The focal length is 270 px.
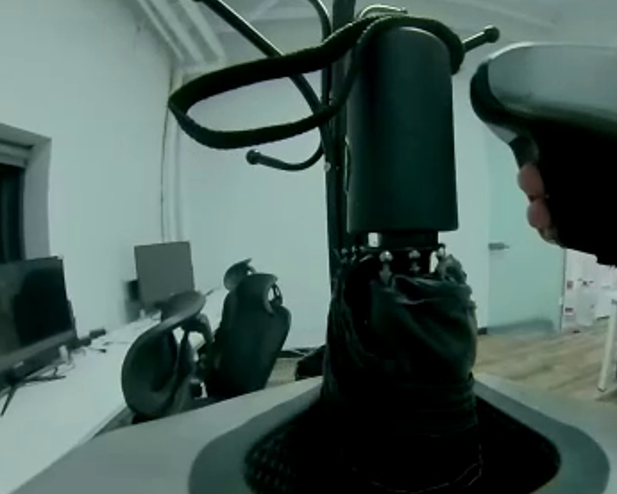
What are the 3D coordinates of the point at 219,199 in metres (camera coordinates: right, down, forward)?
(-0.864, -0.445, 2.655)

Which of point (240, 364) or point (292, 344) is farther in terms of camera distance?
point (292, 344)

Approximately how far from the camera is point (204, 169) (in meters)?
2.653

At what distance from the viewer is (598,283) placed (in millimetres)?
2031

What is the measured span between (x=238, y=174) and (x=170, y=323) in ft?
7.586

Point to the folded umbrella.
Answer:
[399,310]

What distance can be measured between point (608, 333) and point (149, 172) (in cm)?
383.1

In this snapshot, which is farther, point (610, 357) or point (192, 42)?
point (192, 42)

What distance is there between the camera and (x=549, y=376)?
151.2 cm

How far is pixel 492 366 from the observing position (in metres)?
1.945

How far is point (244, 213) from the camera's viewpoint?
8.663ft

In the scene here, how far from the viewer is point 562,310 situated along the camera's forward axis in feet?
7.130

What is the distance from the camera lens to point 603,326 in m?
1.897

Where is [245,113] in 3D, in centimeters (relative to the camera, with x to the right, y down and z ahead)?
(-66.3, -128.9, 259.3)

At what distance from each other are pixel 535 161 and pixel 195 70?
3.068m

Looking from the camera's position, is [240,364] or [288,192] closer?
[240,364]

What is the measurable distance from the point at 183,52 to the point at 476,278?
3.691 m

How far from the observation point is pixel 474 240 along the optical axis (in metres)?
2.496
